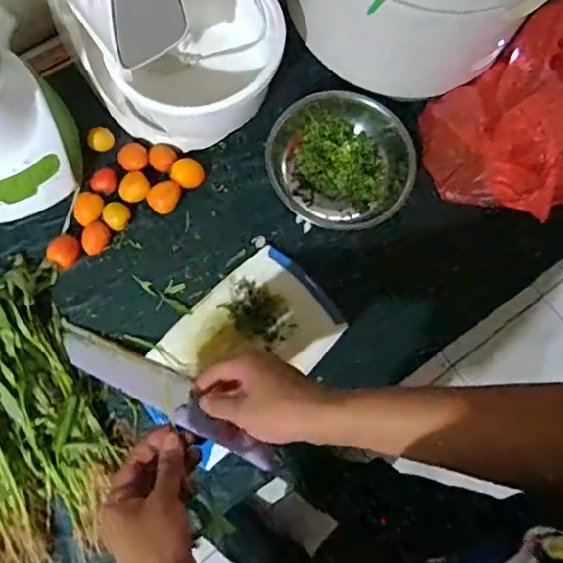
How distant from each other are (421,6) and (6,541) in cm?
70.6

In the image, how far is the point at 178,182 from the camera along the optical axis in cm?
71.5

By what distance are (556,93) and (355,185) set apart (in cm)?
25.7

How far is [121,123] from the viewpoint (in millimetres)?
744

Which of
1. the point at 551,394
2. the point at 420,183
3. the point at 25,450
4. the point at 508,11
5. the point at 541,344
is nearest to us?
the point at 551,394

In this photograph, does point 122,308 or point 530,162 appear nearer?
point 530,162

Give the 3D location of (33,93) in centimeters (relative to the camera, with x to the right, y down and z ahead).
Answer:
(-28.0, -21.3, 60.4)

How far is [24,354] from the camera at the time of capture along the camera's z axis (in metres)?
0.649

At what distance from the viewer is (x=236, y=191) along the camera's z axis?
2.440ft

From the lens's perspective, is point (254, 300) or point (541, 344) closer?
point (254, 300)

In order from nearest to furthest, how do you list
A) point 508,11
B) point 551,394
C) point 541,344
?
point 551,394, point 508,11, point 541,344

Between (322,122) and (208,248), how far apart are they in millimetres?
230

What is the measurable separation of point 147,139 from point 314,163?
226 mm

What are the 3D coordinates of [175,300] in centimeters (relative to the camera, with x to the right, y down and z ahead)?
(-13.1, 1.9, 71.1)

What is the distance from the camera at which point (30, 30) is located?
0.721 meters

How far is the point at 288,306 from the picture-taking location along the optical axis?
0.715 m

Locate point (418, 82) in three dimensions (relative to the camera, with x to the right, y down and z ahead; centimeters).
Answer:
(16.9, -24.9, 70.2)

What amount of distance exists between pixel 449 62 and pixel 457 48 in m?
0.027

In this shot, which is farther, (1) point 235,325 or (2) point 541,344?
(2) point 541,344

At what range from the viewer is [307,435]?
1.732ft

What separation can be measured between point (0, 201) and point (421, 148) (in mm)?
539

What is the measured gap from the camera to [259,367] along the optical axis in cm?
55.8

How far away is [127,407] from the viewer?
26.87 inches
